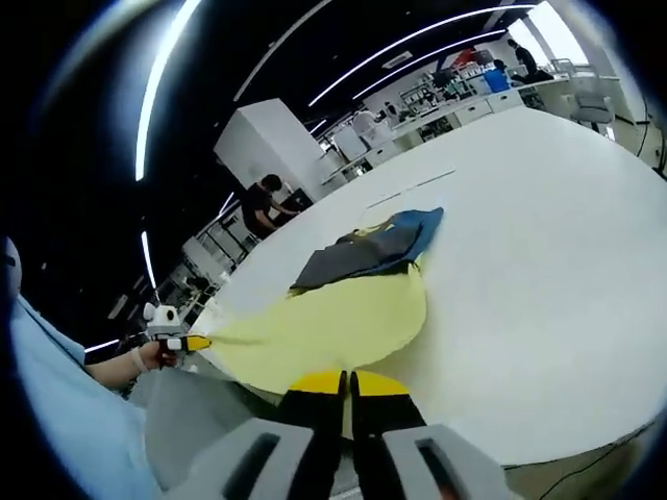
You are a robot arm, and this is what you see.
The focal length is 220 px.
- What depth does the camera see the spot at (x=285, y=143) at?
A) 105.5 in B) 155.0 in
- A
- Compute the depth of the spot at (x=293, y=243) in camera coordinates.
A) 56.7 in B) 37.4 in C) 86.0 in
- B
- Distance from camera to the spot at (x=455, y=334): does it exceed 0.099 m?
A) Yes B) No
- A
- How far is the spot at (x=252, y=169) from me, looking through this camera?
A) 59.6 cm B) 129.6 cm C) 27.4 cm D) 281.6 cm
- D
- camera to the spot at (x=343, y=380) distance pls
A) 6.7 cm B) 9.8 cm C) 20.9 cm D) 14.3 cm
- B
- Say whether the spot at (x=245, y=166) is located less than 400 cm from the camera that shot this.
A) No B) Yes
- B
